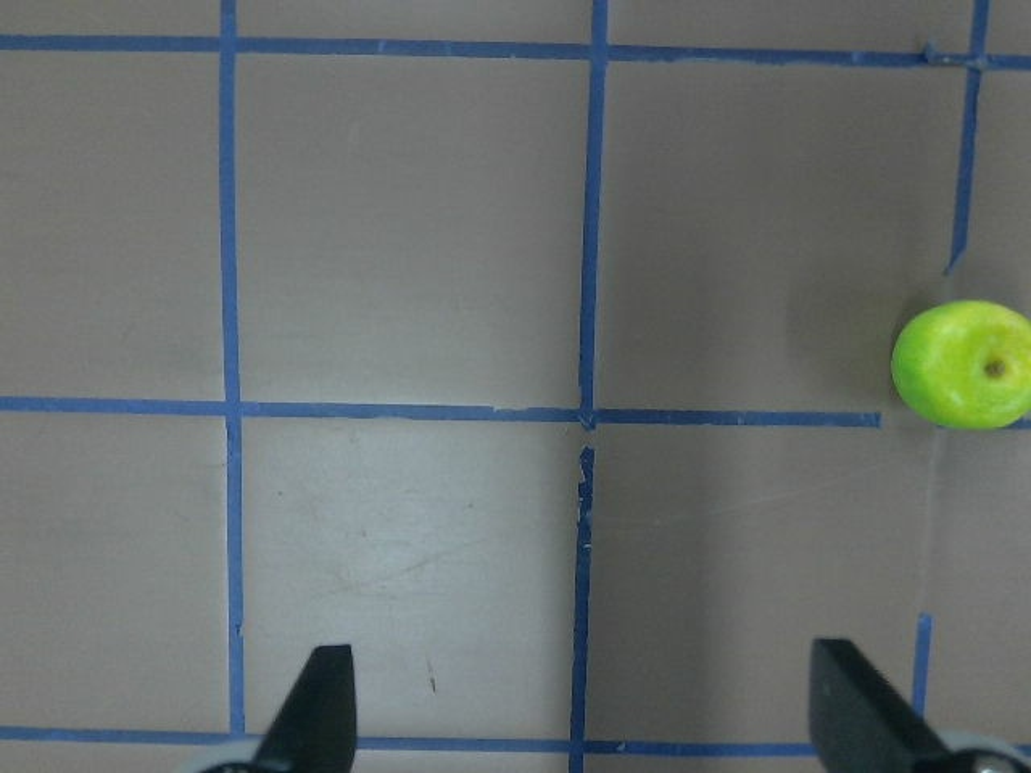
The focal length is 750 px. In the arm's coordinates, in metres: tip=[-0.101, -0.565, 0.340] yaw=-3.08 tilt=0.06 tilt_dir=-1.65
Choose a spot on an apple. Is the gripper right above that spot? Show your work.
Apple: pixel (960, 358)
Spot straight below the gripper: (538, 448)
Gap right in the picture ≈ 0.250 m
Gap up in the picture ≈ 0.056 m
Picture right, in the arm's axes = (cos(yaw), sin(yaw)) = (cos(-3.08), sin(-3.08)) = (-0.998, -0.062)
Picture up, in the arm's axes = (-sin(yaw), cos(yaw)) = (0.062, -0.998)
Move = gap right × picture right + gap up × picture up = 0.250 × (-0.998, -0.062) + 0.056 × (0.062, -0.998) = (-0.246, -0.071) m
Goal = tip + move = (-0.101, -0.565) + (-0.246, -0.071) = (-0.347, -0.636) m
Length of the move = √((-0.246)² + (-0.071)²) = 0.256 m
Lined up (within 0.02 m)? 0.256 ≥ 0.02, so no
